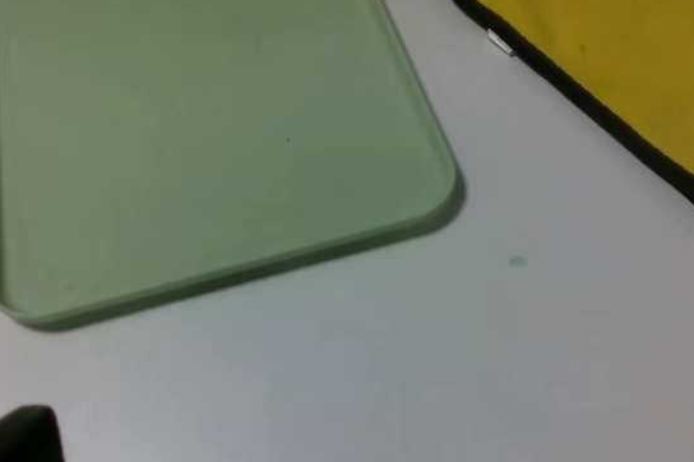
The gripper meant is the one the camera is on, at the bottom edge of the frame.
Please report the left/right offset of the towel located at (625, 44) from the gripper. 17.0cm to the right.
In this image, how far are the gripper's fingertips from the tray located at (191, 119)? 39.2cm.
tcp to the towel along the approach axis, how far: 39.7cm.
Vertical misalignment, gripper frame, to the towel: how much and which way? 1.1cm up.
